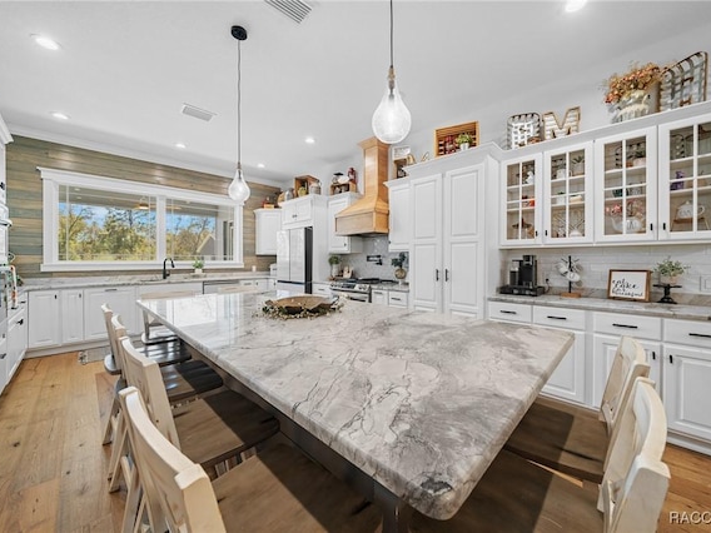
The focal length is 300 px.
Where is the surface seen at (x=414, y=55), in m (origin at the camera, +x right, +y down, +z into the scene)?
(0.50, -1.76, 2.50)

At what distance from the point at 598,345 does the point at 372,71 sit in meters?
2.95

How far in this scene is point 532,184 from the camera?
284 centimetres

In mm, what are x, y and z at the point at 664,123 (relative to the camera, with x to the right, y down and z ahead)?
(2275, -1056, 2159)

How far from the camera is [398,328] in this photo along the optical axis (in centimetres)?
146

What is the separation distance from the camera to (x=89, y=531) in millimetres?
1435

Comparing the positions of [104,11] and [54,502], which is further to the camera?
[104,11]

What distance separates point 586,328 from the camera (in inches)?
90.0

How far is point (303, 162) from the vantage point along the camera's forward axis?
5.20m

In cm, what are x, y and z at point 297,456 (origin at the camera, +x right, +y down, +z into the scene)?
(-19, 61, 97)

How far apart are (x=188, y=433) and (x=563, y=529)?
118 cm

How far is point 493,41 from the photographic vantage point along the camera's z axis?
2333 mm

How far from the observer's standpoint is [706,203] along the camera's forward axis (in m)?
2.12

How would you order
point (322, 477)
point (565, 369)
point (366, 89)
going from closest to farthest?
point (322, 477), point (565, 369), point (366, 89)

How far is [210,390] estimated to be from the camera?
1575mm

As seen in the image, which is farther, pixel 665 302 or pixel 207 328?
pixel 665 302

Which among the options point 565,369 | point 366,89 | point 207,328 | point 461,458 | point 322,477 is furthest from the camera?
point 366,89

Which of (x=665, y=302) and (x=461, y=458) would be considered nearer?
(x=461, y=458)

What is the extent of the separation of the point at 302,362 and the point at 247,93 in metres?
3.10

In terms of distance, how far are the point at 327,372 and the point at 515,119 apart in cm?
321

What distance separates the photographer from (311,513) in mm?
769

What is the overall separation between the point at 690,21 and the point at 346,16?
2.51 metres

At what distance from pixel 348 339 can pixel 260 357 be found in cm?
37
